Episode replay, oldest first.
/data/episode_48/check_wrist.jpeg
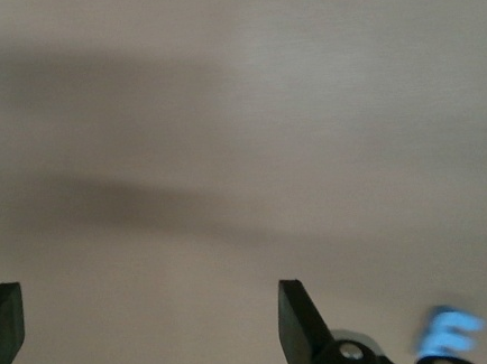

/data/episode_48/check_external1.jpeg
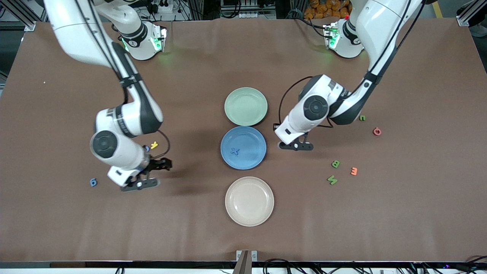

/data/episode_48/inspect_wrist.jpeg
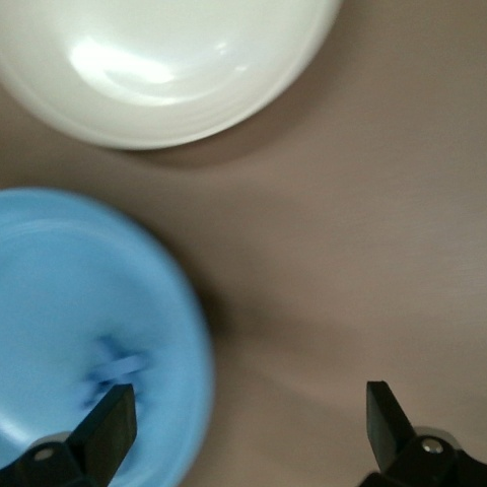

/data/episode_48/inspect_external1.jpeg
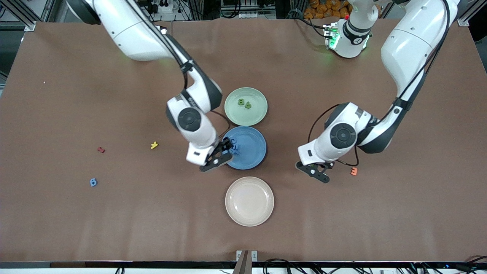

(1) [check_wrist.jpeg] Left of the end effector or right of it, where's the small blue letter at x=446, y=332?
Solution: right
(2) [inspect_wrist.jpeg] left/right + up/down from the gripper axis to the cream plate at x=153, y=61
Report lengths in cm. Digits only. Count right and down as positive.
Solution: -6.3, -16.1
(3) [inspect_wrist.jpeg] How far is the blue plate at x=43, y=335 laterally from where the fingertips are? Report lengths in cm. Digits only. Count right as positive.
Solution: -13.6
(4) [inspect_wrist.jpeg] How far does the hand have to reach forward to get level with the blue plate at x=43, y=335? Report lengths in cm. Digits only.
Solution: 8.3
